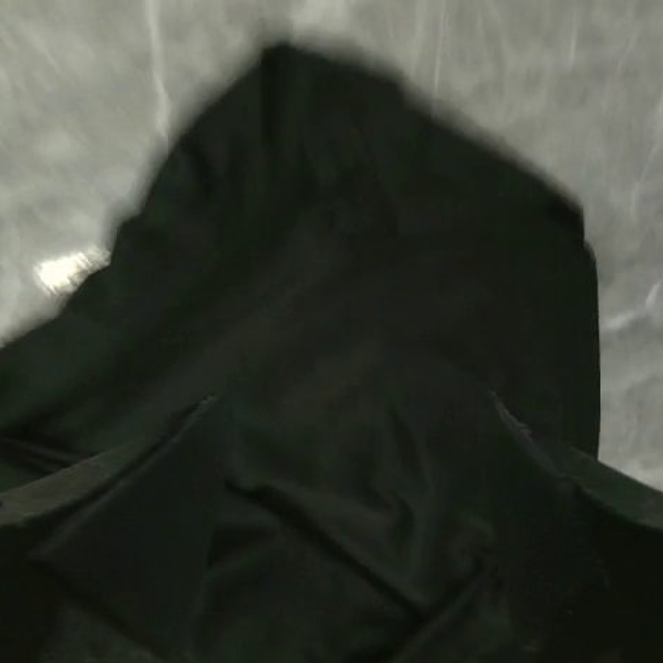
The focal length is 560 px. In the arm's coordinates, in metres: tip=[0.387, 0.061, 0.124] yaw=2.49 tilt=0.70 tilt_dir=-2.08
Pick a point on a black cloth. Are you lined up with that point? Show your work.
Black cloth: at (330, 345)
Going straight down, the gripper lands at: (391, 335)
Error right in the image ≈ -0.028 m
Error up in the image ≈ -0.005 m
Image right, in the arm's axes = (cos(yaw), sin(yaw)) = (cos(2.49), sin(2.49)) = (-0.795, 0.606)
Image up, in the arm's axes = (-sin(yaw), cos(yaw)) = (-0.606, -0.795)
Move = error right × image right + error up × image up = -0.028 × (-0.795, 0.606) + (-0.005) × (-0.606, -0.795) = (0.025, -0.013) m
Goal = tip + move = (0.387, 0.061) + (0.025, -0.013) = (0.412, 0.048) m
Distance to move = √(0.025² + (-0.013)²) = 0.028 m
Lined up (within 0.02 m)? 0.028 ≥ 0.02, so no
